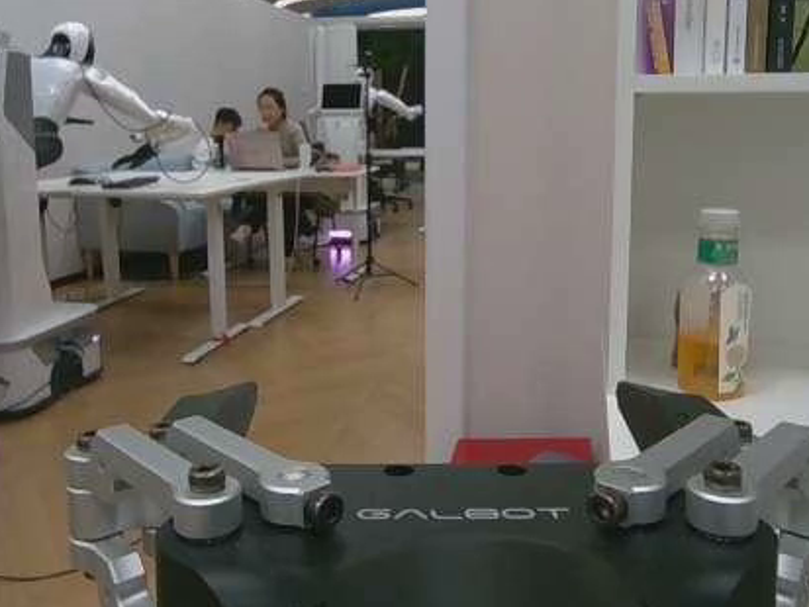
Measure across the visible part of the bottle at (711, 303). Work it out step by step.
Real span ~ 7.3 cm
Opposite edges: (678, 302), (750, 305)
Span in the image = sqrt((750 - 678)**2 + (305 - 302)**2) = 72 px
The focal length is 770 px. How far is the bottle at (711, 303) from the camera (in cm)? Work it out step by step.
Depth = focal length * real span / span in the image = 770 * 7.3 / 72 = 78.1 cm
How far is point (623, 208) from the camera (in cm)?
80.7
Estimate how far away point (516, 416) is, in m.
1.137
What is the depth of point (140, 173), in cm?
356.0
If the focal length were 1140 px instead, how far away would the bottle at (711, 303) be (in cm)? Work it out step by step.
Depth = focal length * real span / span in the image = 1140 * 7.3 / 72 = 115.6 cm
